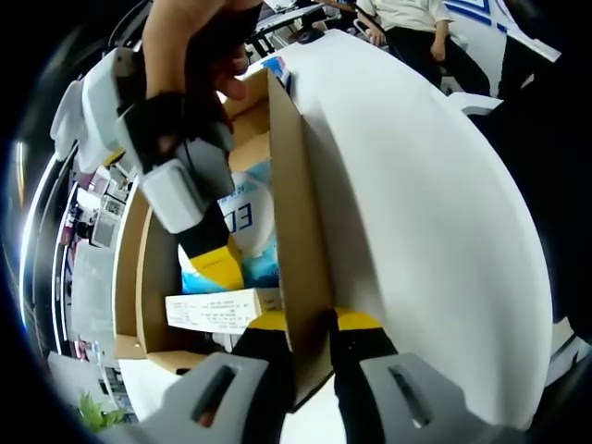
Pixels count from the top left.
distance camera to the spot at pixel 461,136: 5.7 inches.
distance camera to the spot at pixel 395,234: 5.8 inches.
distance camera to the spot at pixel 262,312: 4.0 inches.
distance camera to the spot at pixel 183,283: 5.8 inches.
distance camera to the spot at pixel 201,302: 4.6 inches.
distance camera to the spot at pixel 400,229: 5.8 inches.
